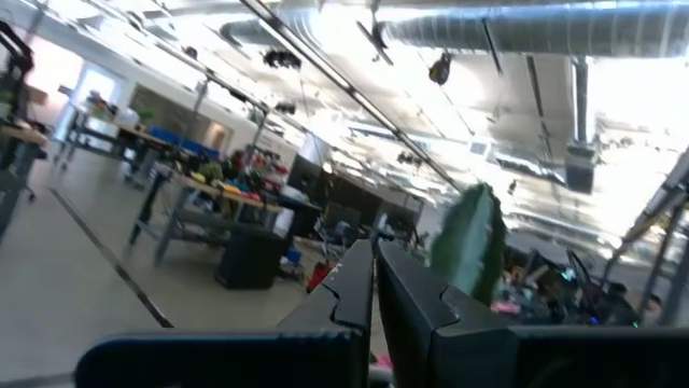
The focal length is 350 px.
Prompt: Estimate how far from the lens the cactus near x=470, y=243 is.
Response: 30.1 centimeters

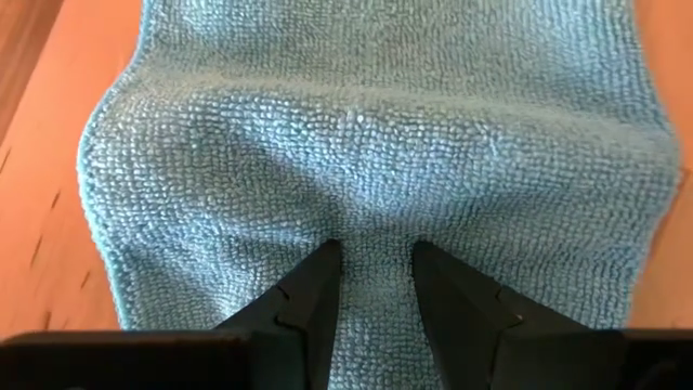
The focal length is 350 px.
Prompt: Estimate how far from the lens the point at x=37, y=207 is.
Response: 11.0 centimeters

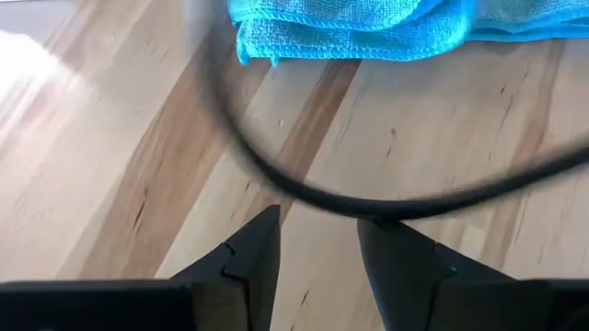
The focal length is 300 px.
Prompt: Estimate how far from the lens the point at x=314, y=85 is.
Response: 16.0 centimeters

